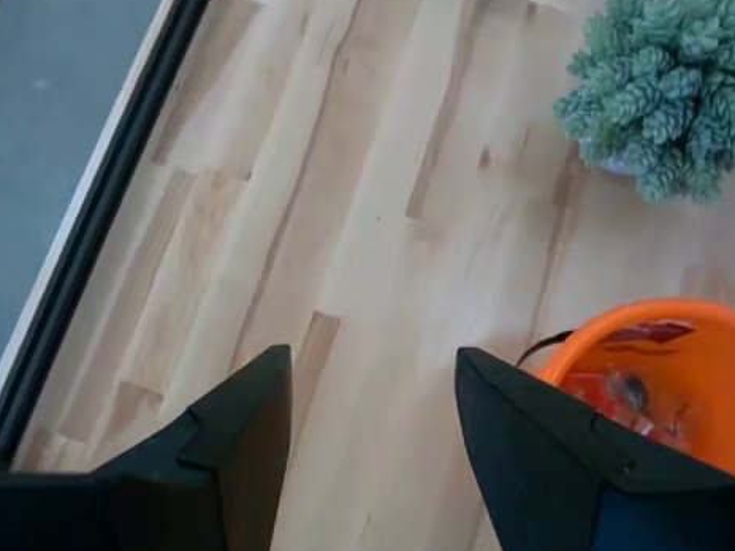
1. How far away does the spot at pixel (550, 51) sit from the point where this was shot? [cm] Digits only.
45.1
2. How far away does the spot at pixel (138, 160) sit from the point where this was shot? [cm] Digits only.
42.3
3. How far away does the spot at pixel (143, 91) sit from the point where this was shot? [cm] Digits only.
41.9
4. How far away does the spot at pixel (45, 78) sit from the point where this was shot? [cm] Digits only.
134.8
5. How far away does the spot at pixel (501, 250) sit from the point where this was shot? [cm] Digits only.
41.6
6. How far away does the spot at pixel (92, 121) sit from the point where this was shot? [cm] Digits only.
132.0
